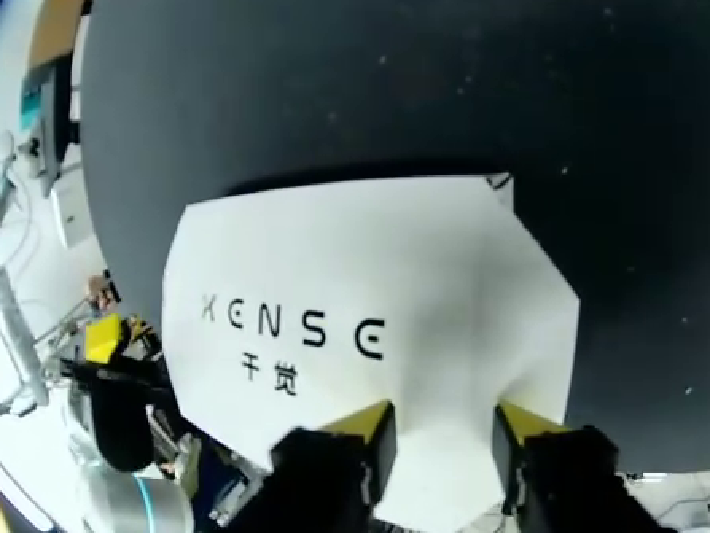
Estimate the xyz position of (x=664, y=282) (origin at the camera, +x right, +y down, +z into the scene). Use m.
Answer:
(0.142, 0.007, 0.105)

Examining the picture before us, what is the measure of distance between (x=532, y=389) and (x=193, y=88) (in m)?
0.296

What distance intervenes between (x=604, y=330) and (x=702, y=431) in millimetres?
133

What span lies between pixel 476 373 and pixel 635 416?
0.145 metres

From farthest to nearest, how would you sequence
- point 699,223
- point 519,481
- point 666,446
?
point 666,446 → point 699,223 → point 519,481

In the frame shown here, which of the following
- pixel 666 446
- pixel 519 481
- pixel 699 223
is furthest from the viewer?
pixel 666 446

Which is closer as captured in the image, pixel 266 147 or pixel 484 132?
pixel 484 132

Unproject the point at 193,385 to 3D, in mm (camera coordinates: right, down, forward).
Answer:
(-108, 72, 187)

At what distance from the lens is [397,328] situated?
11.5 centimetres

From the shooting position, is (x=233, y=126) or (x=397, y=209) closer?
(x=397, y=209)

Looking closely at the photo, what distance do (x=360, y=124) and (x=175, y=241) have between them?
0.149 m

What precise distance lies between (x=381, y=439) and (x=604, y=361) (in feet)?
0.444

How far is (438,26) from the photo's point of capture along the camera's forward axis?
120 millimetres

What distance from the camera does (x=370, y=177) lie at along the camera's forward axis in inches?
6.68

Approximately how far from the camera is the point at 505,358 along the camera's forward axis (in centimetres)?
9.9

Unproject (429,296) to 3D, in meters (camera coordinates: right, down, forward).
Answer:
(0.025, 0.010, 0.110)

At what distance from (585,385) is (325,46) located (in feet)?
0.789

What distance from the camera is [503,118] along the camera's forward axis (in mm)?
123

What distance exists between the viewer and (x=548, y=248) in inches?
5.28

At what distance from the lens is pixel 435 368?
4.22 inches

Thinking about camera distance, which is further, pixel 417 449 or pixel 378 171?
pixel 378 171

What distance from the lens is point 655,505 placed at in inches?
35.16

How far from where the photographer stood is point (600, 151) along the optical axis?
10.5 centimetres
